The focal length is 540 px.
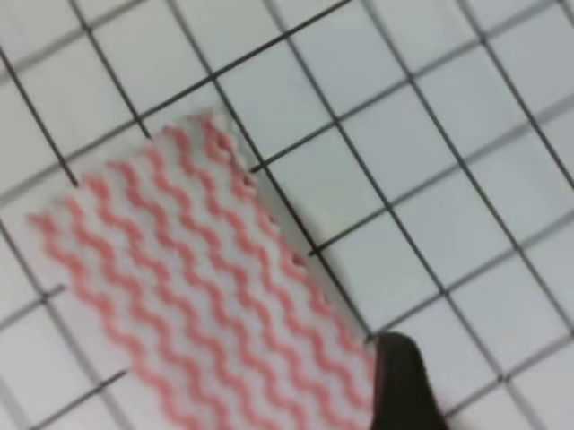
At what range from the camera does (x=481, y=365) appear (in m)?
0.249

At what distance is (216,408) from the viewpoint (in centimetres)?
24.1

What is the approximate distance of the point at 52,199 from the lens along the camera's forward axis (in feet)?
0.817

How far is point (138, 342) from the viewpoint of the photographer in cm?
24.2

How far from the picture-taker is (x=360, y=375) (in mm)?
247

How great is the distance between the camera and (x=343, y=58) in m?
0.254

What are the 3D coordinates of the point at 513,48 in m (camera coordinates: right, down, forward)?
(0.109, -0.084, 0.254)

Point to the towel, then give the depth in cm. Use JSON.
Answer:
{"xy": [197, 279], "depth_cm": 24.3}

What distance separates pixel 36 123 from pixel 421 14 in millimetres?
183

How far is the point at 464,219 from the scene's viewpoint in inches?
9.89

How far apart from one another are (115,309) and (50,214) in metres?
0.052

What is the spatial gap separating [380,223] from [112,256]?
0.402 feet

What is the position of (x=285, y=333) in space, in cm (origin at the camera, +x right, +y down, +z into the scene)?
(0.4, 4.6, 24.4)

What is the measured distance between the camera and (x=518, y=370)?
0.820 feet

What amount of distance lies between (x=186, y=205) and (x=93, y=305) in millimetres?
60
